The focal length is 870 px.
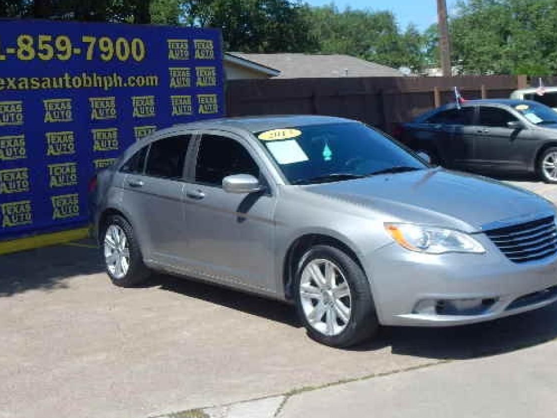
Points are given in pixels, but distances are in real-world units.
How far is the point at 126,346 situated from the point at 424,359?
2177 mm

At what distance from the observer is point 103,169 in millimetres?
9047

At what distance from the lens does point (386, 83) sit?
1870 cm

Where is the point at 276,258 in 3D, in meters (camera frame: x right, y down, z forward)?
(-0.02, 0.36, 6.42)

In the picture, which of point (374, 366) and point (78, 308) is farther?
point (78, 308)

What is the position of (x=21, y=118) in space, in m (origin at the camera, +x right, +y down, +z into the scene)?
(-3.26, -1.14, 10.90)

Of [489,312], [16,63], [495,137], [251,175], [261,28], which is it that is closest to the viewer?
[489,312]

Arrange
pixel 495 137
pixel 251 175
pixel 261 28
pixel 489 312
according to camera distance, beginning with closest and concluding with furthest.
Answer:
pixel 489 312
pixel 251 175
pixel 495 137
pixel 261 28

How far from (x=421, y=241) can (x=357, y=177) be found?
1.16 metres

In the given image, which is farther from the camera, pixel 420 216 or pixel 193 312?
pixel 193 312

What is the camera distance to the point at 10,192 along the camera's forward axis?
1086cm

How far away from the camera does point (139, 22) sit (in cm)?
1673

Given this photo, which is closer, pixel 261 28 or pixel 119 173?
pixel 119 173

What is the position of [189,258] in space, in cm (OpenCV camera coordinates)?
(-75, 42, 737)

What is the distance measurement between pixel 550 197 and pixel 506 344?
7667 mm

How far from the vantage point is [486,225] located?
572 centimetres

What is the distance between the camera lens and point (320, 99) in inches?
655

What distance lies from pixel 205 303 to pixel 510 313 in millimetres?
2863

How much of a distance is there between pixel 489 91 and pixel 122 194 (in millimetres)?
17758

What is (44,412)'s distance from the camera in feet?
16.7

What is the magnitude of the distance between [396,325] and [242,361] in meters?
1.08

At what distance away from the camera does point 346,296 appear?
5.94m

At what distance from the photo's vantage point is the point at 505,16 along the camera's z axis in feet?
155
